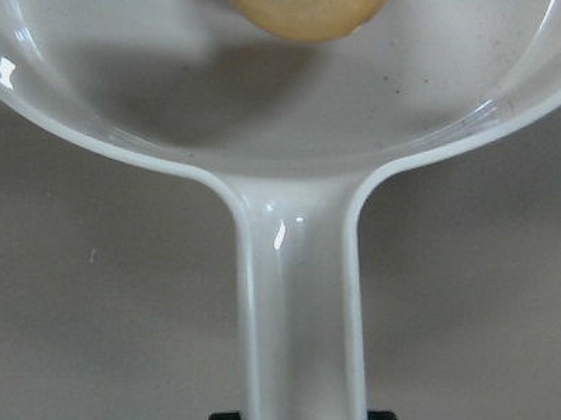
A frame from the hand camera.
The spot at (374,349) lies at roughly 8.7 inches from the camera.
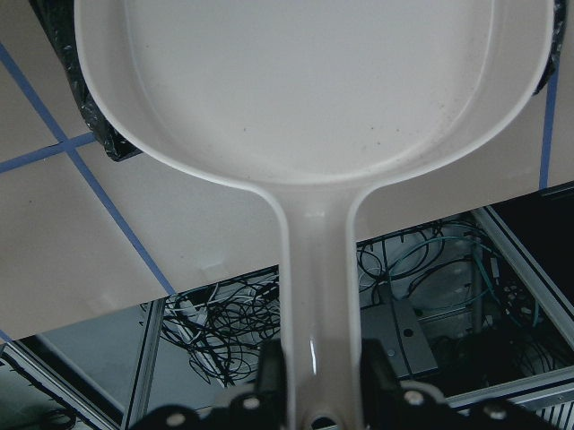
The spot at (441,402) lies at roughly 4.4 inches from the camera.
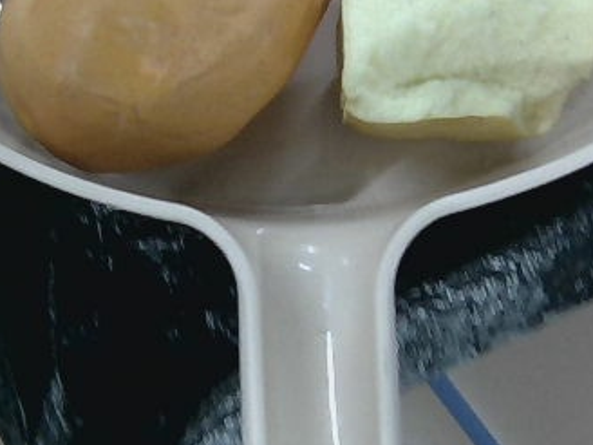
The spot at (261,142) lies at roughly 8.8 inches from the camera.
